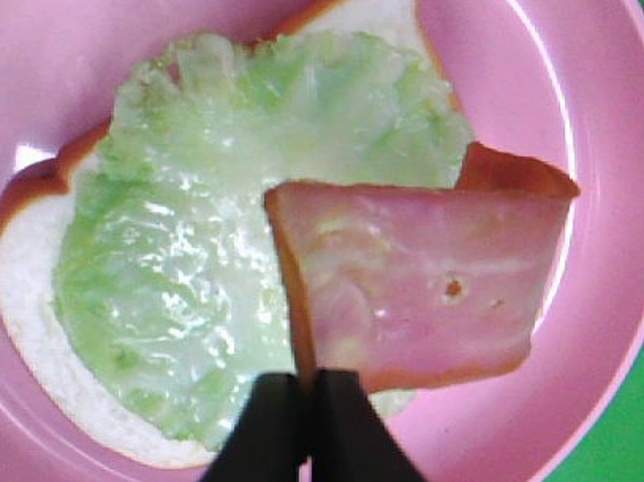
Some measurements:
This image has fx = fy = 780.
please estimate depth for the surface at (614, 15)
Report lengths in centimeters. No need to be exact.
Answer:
20 cm.
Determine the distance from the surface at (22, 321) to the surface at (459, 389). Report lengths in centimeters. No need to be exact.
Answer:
13 cm.
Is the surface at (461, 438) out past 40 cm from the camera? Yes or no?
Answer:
No.
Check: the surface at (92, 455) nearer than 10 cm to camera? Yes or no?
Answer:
No.
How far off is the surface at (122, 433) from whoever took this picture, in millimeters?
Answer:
213 mm.
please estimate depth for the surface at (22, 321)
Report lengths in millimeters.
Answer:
198 mm.
